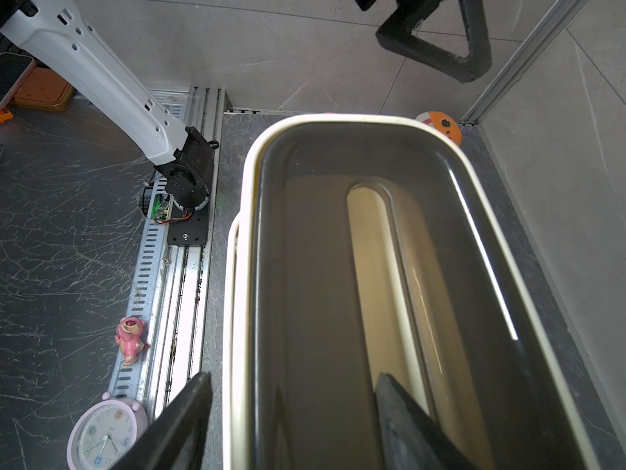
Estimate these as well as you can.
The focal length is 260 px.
(1) Pixel <208, 354> and pixel <16, 168>: which is further from the camera?
Solution: pixel <16, 168>
(2) What's the depth to pixel <402, 376>, in inches? Roughly is fine.
Solution: 5 inches
(3) Measure how far pixel <402, 376> and pixel <78, 418> are from each other. I need it in inches. Roughly is fine.
Solution: 19 inches
(4) If you measured from the camera, would pixel <548, 242> or pixel <24, 327> be closer?
Solution: pixel <24, 327>
(5) Please report the distance between the lens and pixel <78, 418>. I need it in inches. Roughly is fine.
Solution: 14 inches
(6) Distance of pixel <122, 400> from the lens, in inches? Roughly is fine.
Solution: 14 inches
(7) Please compute the straight-line distance between pixel <24, 327> and pixel <16, 168>. I need it in inches. Roughly is fine.
Solution: 12 inches
